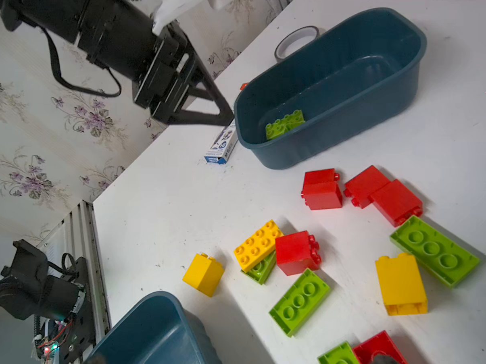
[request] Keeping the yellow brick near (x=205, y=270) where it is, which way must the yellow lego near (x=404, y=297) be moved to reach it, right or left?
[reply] left
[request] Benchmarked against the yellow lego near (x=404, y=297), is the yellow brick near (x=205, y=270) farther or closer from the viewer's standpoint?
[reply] farther
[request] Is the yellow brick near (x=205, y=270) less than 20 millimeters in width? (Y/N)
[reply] N.
